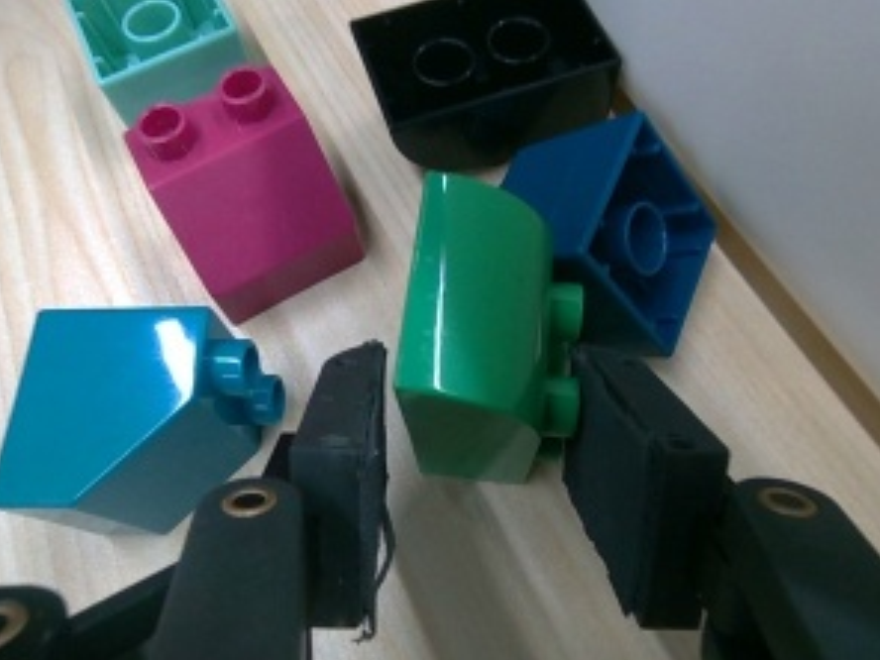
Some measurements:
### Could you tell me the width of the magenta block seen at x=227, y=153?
To grasp the magenta block seen at x=227, y=153, the gripper must open about 1.2 inches.

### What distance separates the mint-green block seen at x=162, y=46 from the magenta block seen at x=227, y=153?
The segment joining the mint-green block seen at x=162, y=46 and the magenta block seen at x=227, y=153 has a length of 1.8 inches.

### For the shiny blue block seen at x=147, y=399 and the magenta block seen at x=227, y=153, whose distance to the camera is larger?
Of the shiny blue block seen at x=147, y=399 and the magenta block seen at x=227, y=153, the more remote from the camera is the magenta block.

